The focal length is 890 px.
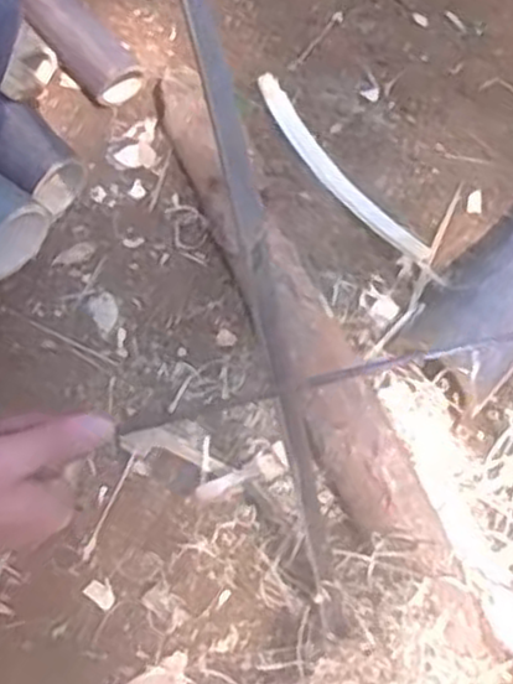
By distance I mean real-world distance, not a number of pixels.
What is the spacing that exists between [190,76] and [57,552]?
463 millimetres

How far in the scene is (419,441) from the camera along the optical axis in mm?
752

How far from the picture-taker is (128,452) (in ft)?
2.384

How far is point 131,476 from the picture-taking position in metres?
0.725

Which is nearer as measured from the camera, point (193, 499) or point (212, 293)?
point (193, 499)

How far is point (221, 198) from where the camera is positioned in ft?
2.601

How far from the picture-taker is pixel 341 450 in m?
0.703

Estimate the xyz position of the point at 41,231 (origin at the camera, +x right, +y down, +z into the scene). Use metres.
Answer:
(-0.186, -0.096, 0.765)

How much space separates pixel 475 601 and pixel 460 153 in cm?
45.4

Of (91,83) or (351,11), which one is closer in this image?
(91,83)

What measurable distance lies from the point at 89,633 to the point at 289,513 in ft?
0.572

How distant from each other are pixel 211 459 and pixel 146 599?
0.383 ft

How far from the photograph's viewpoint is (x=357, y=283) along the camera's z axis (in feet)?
2.677

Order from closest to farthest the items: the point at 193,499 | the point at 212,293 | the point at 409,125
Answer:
the point at 193,499 → the point at 212,293 → the point at 409,125

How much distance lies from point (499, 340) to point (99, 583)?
379 millimetres

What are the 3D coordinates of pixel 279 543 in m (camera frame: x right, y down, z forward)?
(0.018, 0.156, 0.715)

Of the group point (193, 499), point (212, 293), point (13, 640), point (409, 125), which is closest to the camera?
point (13, 640)

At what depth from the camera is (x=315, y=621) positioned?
667mm

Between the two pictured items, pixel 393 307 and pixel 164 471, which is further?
pixel 393 307

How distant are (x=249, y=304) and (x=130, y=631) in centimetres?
28.8

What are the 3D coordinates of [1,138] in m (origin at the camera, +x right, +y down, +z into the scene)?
(-0.224, -0.179, 0.769)

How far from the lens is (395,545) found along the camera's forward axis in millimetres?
674

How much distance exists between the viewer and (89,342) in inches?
30.39
